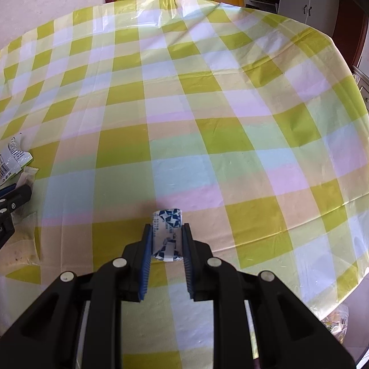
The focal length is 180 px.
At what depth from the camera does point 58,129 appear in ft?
0.60

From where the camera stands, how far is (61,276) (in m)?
0.06

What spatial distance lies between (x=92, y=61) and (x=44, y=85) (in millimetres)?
120

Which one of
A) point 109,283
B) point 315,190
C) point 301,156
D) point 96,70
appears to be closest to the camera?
point 109,283

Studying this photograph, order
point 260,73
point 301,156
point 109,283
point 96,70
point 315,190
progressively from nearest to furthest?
point 109,283, point 315,190, point 301,156, point 260,73, point 96,70

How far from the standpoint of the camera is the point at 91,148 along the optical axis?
0.17m

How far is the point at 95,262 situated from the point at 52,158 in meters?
0.13

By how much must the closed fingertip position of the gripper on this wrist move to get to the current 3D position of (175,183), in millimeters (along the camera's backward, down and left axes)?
(-27, -39, -4)

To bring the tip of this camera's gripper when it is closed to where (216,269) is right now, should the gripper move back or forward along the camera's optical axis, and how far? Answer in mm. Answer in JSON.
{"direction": "back", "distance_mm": 54}

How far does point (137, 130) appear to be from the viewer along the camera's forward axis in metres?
0.19

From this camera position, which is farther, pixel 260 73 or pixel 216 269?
pixel 260 73

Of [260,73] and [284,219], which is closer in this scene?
[284,219]

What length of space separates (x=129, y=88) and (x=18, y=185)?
0.674ft

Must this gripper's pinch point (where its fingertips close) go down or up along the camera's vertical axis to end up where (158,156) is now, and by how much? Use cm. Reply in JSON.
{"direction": "up", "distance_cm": 6.7}

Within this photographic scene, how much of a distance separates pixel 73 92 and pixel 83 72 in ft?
0.22

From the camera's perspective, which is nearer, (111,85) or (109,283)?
(109,283)

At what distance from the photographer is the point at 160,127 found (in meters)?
0.19

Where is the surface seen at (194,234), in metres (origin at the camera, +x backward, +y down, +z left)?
(-0.133, 0.039, -0.008)

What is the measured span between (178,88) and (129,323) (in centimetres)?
28.0

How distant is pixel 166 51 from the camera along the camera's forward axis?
27.4 cm

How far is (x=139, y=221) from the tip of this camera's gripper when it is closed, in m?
0.03

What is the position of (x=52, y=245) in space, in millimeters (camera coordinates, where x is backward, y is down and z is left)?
(-114, 54, 114)

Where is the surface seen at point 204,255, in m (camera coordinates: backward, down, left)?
(-0.087, 0.038, -0.011)

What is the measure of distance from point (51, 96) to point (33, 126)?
8.2 cm

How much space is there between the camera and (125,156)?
16.7cm

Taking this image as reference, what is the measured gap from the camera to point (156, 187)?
0.497 ft

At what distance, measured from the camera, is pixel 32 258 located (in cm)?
9.8
